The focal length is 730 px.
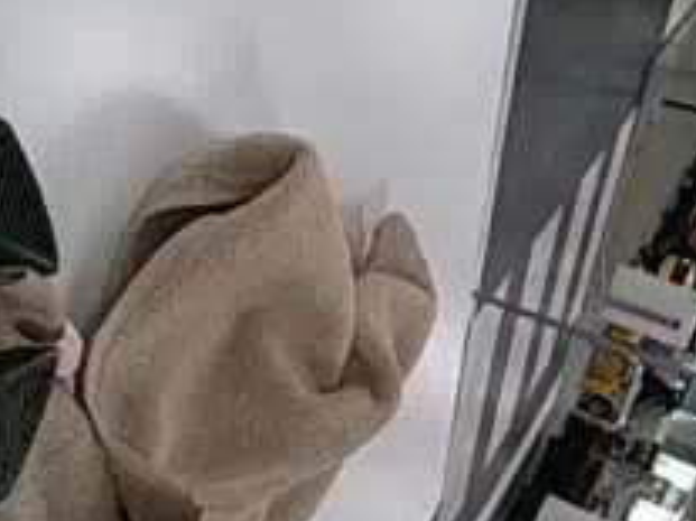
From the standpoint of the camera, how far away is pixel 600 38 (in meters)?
4.516

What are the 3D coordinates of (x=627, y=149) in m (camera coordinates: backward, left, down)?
(-6.548, -2.409, -0.952)

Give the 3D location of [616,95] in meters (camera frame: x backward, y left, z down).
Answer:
(-5.617, -1.984, -1.213)

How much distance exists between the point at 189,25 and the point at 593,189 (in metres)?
5.939

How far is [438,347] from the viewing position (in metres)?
0.712

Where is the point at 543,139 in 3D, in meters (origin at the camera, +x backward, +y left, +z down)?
(-4.131, -1.064, -0.659)

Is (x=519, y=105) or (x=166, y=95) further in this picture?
(x=519, y=105)

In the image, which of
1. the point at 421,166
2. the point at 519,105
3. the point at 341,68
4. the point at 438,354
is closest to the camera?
the point at 341,68

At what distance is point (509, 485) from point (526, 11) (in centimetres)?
551.7

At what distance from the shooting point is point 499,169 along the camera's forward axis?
142.71 inches

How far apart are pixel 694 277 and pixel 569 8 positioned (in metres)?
7.181

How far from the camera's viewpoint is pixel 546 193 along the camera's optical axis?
466.5 centimetres

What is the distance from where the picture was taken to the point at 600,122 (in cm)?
536.6

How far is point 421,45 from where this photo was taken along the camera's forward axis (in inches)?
19.55

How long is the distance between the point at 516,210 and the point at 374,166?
12.386 ft

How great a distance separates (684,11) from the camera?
686.8 cm

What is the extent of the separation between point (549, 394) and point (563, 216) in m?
3.027

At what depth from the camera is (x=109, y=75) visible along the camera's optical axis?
0.313 m

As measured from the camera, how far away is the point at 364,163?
19.32 inches

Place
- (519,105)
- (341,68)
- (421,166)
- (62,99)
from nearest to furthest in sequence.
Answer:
(62,99) → (341,68) → (421,166) → (519,105)

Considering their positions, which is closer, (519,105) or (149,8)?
(149,8)

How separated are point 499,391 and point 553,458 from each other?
4.388 m

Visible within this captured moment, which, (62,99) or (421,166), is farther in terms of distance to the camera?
(421,166)
